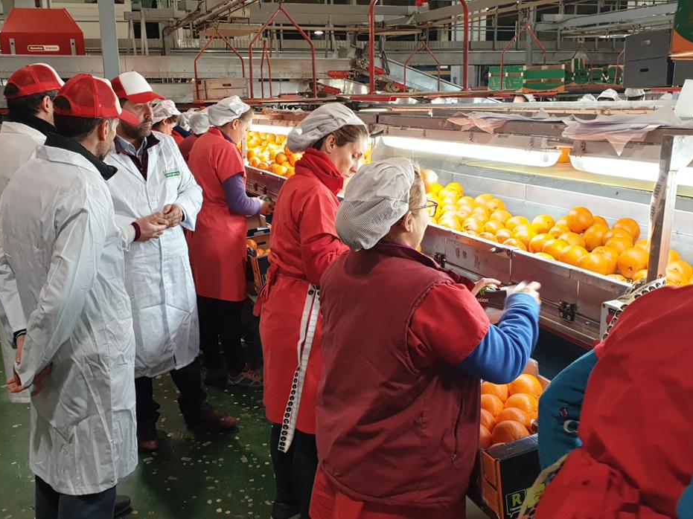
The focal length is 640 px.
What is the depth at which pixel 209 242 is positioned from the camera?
473cm

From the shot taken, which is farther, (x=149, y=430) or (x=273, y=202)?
(x=273, y=202)

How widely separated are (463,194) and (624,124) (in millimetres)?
2235

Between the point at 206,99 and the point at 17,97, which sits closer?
the point at 17,97

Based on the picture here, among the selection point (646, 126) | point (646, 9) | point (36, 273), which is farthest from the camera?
point (646, 9)

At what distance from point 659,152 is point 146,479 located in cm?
328

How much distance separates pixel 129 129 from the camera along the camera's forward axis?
3.73 m

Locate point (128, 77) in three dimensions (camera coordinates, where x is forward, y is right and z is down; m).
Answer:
(3.97, -1.37, -1.14)

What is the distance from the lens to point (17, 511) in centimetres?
350

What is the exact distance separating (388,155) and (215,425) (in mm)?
2355

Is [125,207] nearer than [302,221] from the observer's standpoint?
No

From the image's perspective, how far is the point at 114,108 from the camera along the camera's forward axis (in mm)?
2613

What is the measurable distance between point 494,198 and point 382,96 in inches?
52.8

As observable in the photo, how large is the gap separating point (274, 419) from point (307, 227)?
3.30 ft

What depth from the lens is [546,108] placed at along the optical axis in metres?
3.47

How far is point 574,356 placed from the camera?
3.02m

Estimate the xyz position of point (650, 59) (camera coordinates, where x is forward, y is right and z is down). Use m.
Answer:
(9.36, 4.43, -2.93)

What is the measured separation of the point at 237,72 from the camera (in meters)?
11.8

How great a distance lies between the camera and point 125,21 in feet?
47.0

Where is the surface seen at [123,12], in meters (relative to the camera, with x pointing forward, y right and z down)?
(15.19, -5.36, -5.94)

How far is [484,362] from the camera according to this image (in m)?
1.83

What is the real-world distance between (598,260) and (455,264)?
31.9 inches

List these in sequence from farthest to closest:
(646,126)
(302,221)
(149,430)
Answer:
(149,430) > (302,221) > (646,126)
